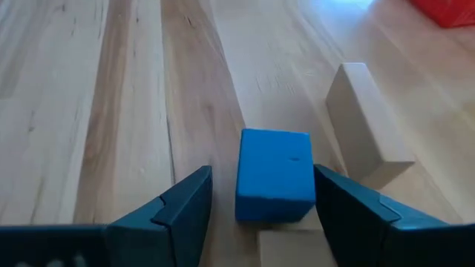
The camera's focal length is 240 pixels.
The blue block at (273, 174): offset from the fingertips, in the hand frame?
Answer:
0.2 cm to the right, 0.9 cm up, 1.5 cm back
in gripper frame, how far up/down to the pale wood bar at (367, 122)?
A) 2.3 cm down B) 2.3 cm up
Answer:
B)
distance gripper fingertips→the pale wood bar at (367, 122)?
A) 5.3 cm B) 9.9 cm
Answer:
A)
